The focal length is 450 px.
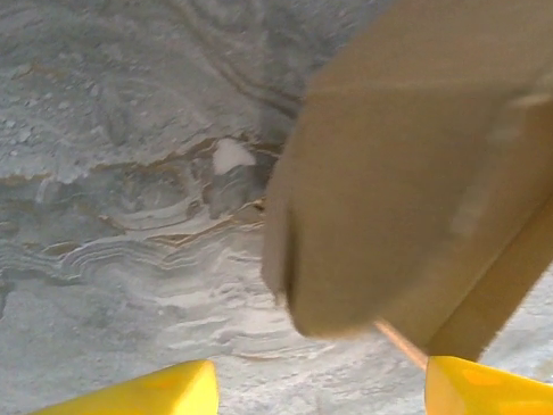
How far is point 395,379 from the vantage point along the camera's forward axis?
27.1cm

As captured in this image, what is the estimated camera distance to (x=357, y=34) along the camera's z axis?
252 mm

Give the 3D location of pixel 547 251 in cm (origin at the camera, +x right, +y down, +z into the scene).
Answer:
(16.3, 2.7, 25.4)

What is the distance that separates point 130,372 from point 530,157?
0.269 meters

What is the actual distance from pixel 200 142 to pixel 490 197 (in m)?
0.178

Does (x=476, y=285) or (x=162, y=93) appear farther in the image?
(x=476, y=285)

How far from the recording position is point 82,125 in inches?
8.81

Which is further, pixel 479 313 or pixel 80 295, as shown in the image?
pixel 479 313

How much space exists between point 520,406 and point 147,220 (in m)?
0.198

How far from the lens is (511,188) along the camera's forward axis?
0.273 metres

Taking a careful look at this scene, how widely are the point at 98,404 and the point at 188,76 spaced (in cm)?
18.8

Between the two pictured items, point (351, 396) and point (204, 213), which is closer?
point (204, 213)

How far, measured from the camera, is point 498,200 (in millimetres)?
271

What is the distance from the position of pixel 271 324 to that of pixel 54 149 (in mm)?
142

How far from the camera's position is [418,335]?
26.3 centimetres

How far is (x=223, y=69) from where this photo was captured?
0.237 metres

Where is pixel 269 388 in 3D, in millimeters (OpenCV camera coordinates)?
(-4, 103, 253)

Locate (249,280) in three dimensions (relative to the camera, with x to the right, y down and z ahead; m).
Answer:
(-0.014, 0.040, 0.247)

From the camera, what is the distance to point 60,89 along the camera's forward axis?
0.724 feet

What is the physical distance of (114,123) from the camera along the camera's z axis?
227 millimetres

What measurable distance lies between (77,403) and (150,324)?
16.8cm
